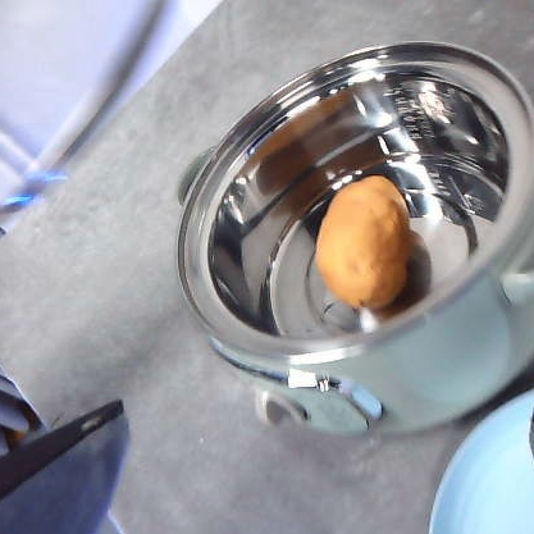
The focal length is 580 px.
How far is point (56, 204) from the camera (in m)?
0.742
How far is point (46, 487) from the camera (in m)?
0.097
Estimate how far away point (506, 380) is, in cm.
35.7
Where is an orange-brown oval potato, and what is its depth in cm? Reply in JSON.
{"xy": [365, 237], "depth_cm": 36.6}
